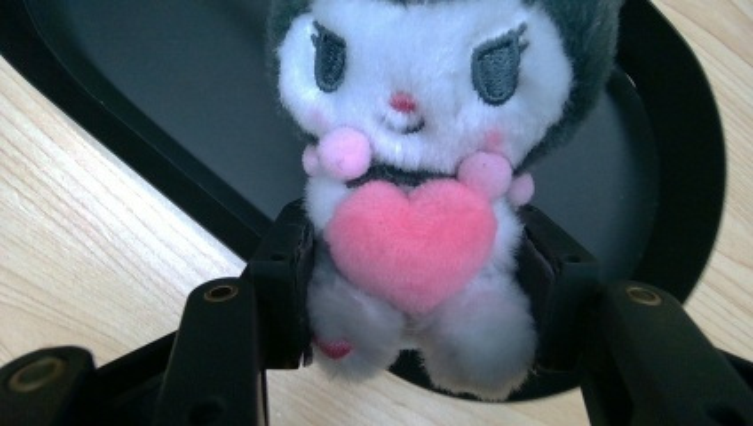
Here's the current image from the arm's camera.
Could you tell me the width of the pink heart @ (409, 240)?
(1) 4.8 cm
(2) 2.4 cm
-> (2)
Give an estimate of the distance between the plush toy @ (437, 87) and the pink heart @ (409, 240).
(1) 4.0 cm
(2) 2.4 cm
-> (2)
